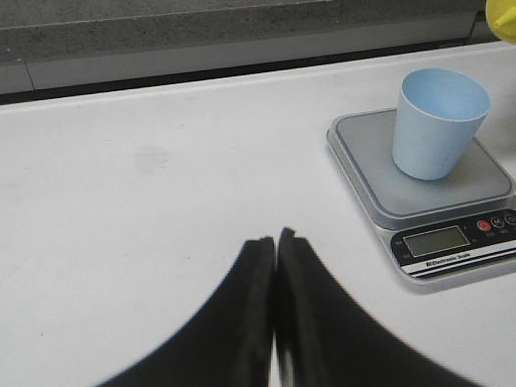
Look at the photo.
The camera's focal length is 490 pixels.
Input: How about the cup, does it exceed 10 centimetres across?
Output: no
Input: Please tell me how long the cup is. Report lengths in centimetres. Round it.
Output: 10 centimetres
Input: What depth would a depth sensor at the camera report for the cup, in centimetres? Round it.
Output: 46 centimetres
